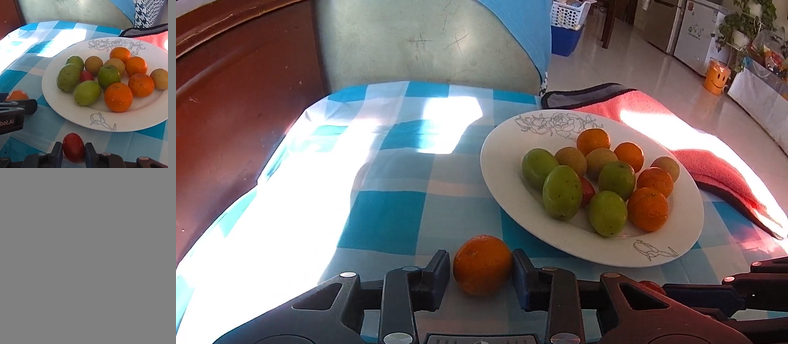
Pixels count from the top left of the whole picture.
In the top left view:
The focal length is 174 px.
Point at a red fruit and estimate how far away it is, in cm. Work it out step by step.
Pixel: (73, 147)
Edge pixels: (72, 132), (74, 162)
Span in the image = √((74 - 72)² + (162 - 132)²) = 30 px
Actual span ≈ 2.5 cm
Distance from the camera = focal length · actual span / span in the image = 174 · 2.5 / 30 = 14.5 cm
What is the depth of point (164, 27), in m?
0.276
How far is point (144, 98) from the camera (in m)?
0.197
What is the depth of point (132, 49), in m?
0.271
